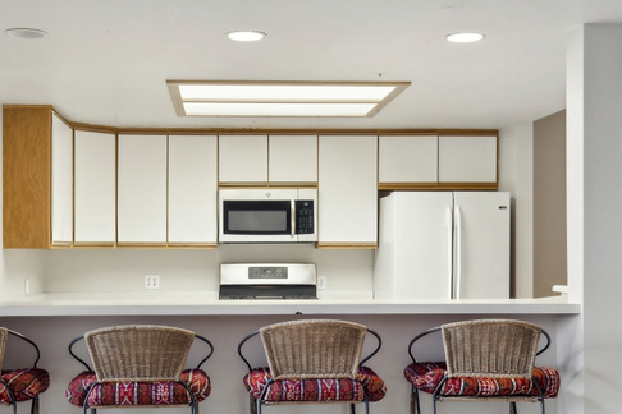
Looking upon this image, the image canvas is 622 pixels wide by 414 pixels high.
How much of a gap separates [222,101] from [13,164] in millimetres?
1377

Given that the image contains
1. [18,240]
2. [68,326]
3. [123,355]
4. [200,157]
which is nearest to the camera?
[123,355]

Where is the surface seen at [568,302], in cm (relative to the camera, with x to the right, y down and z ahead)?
(100, 38, 330)

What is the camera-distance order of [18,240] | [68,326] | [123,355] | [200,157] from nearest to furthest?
[123,355] < [68,326] < [18,240] < [200,157]

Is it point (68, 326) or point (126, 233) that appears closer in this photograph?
point (68, 326)

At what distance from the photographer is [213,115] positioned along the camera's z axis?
504cm

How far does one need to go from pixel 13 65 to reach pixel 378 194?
2.92m

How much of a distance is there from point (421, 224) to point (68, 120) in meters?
2.44

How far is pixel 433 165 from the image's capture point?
19.5 feet

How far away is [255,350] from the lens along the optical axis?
330 cm

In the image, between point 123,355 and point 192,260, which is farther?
point 192,260

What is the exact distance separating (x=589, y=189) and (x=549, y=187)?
296 cm

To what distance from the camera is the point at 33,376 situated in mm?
2940

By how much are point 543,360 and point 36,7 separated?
240 centimetres

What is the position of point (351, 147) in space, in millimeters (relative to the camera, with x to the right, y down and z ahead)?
(274, -416, 5917)

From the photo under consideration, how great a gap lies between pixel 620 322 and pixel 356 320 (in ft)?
3.30

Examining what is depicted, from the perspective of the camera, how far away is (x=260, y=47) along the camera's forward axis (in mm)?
3549

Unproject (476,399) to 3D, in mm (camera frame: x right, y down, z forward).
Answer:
(579, 680, 2930)

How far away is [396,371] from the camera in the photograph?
3362mm

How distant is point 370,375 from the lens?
2.96 metres

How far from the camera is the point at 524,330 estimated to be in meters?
2.91

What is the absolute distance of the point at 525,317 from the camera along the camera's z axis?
3367 mm

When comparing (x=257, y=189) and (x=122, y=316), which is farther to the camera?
(x=257, y=189)
